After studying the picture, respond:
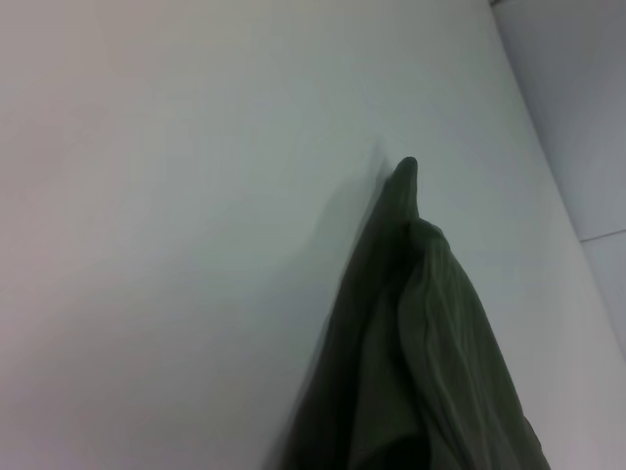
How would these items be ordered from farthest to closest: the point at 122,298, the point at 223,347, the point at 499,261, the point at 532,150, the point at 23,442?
the point at 532,150 > the point at 499,261 > the point at 223,347 > the point at 122,298 > the point at 23,442

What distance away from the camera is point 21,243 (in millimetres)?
124

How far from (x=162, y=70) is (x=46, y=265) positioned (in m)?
0.078

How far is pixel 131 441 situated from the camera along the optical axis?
13.4cm

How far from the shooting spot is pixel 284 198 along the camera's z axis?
0.720ft

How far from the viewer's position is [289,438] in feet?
0.597

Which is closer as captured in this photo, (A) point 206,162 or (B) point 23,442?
(B) point 23,442

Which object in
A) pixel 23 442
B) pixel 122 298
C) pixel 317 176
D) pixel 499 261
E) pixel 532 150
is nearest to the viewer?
pixel 23 442

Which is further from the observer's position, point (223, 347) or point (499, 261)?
point (499, 261)

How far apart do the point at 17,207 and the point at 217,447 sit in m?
0.077

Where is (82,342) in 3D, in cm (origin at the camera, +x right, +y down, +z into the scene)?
(-4.8, 2.2, 13.0)

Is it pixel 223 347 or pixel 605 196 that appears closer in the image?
pixel 223 347

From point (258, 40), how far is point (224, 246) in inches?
3.87

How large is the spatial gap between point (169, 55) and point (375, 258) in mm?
122

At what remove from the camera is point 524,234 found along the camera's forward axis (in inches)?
23.33

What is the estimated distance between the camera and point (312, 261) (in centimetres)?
22.4

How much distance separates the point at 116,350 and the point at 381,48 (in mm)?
288

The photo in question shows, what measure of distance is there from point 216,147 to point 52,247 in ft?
0.244

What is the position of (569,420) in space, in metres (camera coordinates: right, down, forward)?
(0.233, 0.160, 0.531)

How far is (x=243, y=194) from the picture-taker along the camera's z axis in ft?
0.647

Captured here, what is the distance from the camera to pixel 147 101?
16.9 cm

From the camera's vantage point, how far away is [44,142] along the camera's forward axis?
0.446ft

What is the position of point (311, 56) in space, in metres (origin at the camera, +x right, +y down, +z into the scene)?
(0.002, -0.084, 0.276)
